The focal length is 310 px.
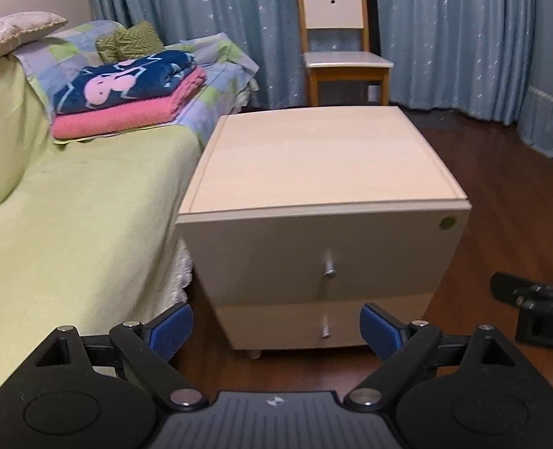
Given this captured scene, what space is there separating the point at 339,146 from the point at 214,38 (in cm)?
127.5

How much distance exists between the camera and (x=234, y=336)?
0.622m

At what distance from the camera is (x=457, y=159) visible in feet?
4.182

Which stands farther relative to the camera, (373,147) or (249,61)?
(249,61)

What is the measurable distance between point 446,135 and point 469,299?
1.094 meters

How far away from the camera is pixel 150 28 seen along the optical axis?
1208mm

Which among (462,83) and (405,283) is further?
(462,83)

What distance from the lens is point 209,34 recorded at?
139.4 cm

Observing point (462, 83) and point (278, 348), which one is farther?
point (462, 83)

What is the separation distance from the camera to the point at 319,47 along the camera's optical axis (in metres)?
1.337

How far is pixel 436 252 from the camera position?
1.455 ft

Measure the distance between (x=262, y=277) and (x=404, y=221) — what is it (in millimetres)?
241

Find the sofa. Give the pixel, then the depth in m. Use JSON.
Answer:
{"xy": [51, 215], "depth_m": 0.548}

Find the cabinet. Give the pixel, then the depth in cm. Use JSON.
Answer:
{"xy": [317, 166], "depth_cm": 47.2}

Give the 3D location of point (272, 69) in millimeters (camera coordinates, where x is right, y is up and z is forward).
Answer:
(-21, 809, 1435)

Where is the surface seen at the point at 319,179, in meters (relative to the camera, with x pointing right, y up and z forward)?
(0.063, 0.067, 0.445)

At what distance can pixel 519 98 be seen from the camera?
1376 millimetres

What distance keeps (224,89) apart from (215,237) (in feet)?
3.020

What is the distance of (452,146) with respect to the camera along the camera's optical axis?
1.375 metres
